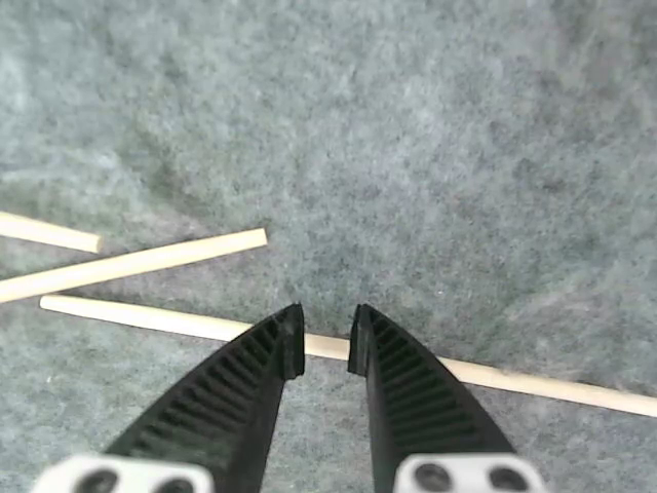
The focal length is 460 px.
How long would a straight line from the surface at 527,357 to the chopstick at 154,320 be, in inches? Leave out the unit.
4.3
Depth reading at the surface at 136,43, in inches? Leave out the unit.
4.5
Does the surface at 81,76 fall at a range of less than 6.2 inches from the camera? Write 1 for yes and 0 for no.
1
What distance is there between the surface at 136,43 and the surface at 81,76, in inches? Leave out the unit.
0.6
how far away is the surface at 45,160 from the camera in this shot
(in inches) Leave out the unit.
4.7
